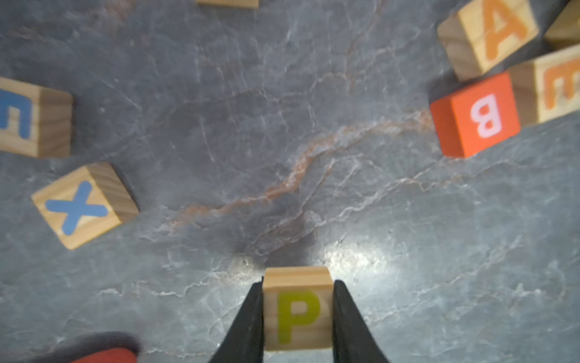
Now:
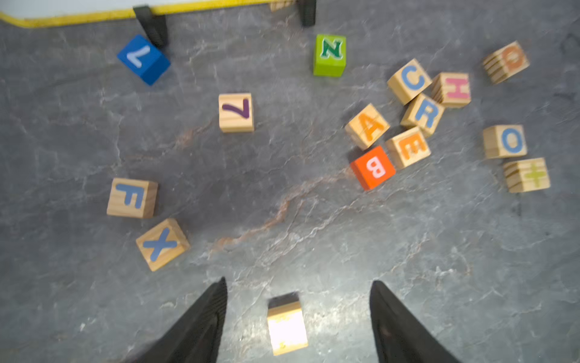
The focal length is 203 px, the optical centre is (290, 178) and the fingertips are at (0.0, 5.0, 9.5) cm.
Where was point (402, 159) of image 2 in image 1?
[540, 106]
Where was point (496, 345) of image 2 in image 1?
out of view
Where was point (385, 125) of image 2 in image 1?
[531, 29]
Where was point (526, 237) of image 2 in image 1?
out of view
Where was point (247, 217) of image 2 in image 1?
[236, 176]
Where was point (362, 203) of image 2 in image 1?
[433, 178]
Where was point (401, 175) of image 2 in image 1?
[512, 138]
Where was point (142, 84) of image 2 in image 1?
out of view
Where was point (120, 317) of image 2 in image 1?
[37, 300]
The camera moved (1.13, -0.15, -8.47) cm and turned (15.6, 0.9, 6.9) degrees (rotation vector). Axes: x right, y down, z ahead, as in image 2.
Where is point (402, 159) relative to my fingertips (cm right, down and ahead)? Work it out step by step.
In image 1: (540, 106)
Lens distortion: small
Without the rotation = (540, 106) rotated by (-15.6, -0.9, -6.9) degrees = (508, 139)
Disparity in x = 508 - 402 = 106 px
Pixels from centre = 508 - 290 = 218 px
Depth = (focal length * move right - pixels from centre * move ahead) / disparity = (203 * 1.13 - 218 * (-8.47)) / 106 = (229.39 - (-1846.46)) / 106 = 2075.85 / 106 = 19.6 cm
Right of the camera = (x - centre x) * depth / focal length = (402 - 290) * 19.6 / 203 = 10.8 cm
Down from the camera = (y - centre y) * depth / focal length = (159 - 178) * 19.6 / 203 = -1.8 cm
Offset = (right, down, depth) - fingertips = (10.8, -1.8, 19.6) - (0.0, 5.0, 9.5) = (10.8, -6.8, 10.1) cm
Between the fingers? no
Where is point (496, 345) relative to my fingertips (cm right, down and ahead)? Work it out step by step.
In image 1: out of view, so can't triangulate
Depth by eye ≈ 19.3 cm
Right of the camera ≈ 19.7 cm
Down from the camera ≈ 14.9 cm
Offset = (right, down, depth) - fingertips = (19.7, 14.9, 19.3) - (0.0, 5.0, 9.5) = (19.7, 9.9, 9.8) cm
Between the fingers? no
